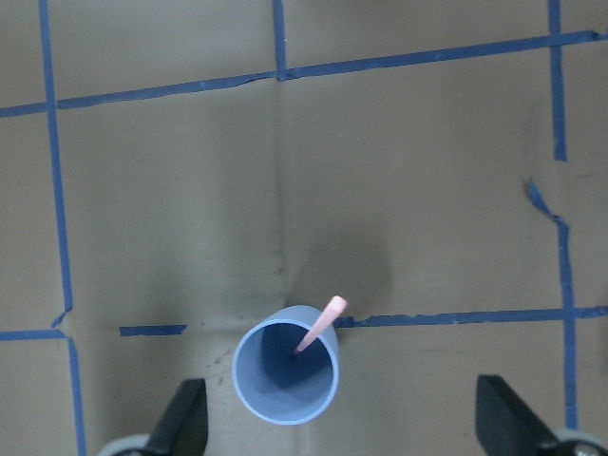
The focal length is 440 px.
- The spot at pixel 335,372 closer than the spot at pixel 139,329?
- Yep.
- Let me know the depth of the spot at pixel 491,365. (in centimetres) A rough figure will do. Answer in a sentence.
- The image puts the spot at pixel 491,365 at a depth of 40 cm.
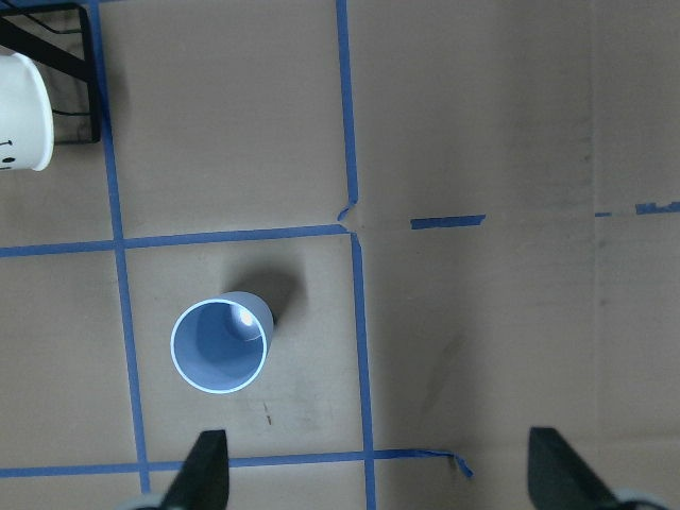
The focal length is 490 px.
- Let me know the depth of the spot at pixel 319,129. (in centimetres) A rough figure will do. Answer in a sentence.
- The image puts the spot at pixel 319,129 at a depth of 48 cm.
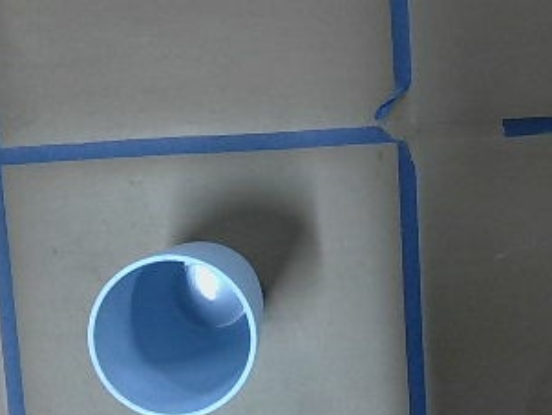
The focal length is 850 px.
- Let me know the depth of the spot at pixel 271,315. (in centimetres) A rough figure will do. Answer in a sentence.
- The image puts the spot at pixel 271,315 at a depth of 50 cm.
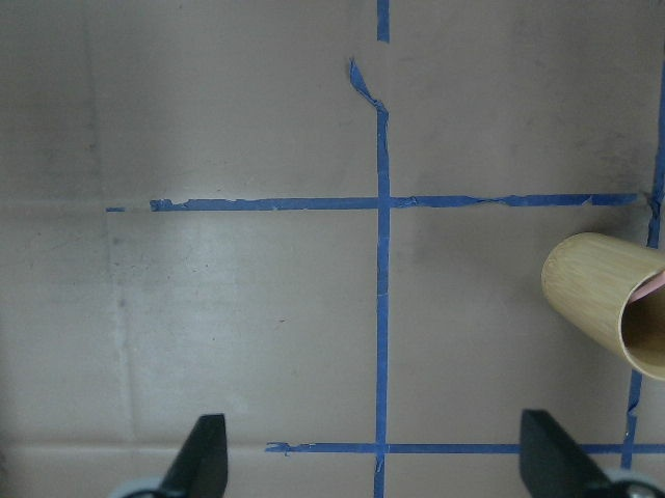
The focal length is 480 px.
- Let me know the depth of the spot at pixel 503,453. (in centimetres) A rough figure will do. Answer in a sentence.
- The image puts the spot at pixel 503,453 at a depth of 46 cm.
